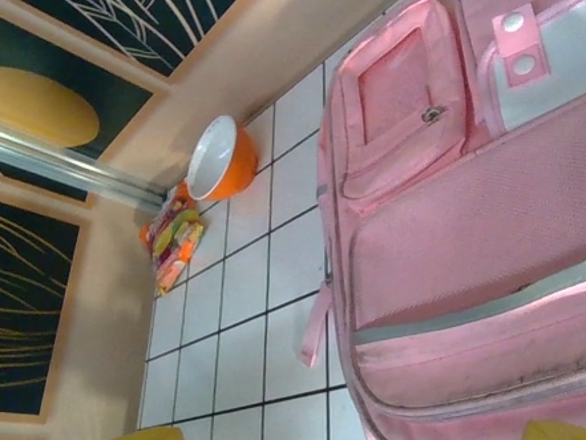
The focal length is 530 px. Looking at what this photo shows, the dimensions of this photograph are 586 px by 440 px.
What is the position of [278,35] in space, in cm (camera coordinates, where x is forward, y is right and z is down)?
(67.3, -1.7, -22.9)

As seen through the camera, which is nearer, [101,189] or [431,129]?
[431,129]

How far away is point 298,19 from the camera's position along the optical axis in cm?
64.9

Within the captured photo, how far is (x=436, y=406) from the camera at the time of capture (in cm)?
26.8

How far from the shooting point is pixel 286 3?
2.079 ft

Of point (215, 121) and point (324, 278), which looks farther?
point (215, 121)

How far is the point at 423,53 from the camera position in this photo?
15.52 inches

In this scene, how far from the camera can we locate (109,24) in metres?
0.683

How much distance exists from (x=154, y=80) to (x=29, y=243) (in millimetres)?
330

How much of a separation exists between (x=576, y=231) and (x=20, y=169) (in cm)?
85.9

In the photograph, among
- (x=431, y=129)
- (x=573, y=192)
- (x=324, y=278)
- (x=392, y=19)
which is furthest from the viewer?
(x=324, y=278)

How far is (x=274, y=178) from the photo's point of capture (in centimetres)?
66.6

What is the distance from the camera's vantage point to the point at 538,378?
0.762 feet

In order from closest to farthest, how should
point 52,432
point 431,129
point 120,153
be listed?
point 431,129 < point 52,432 < point 120,153

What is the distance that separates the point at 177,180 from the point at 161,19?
0.349 metres

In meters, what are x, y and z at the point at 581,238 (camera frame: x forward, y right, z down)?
(0.253, 0.146, 0.009)

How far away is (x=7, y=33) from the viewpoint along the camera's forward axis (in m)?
0.704

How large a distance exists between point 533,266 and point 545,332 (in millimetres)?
40

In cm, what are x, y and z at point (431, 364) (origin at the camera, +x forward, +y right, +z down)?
(28.9, 7.9, 8.2)

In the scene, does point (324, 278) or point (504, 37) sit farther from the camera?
point (324, 278)

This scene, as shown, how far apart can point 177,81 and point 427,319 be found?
1.894 ft

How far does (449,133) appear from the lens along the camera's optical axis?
33.9cm

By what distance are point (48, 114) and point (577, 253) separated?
797mm
